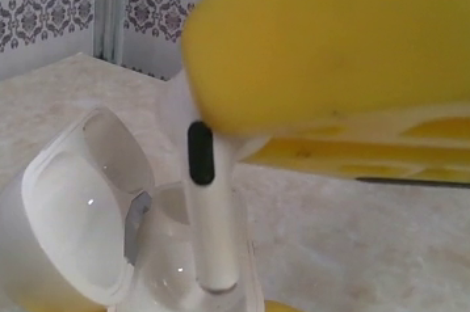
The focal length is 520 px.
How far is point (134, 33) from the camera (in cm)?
87.9
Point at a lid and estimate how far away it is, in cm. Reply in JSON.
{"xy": [58, 223], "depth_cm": 6.6}
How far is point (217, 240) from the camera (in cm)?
6.6
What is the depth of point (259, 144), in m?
0.063
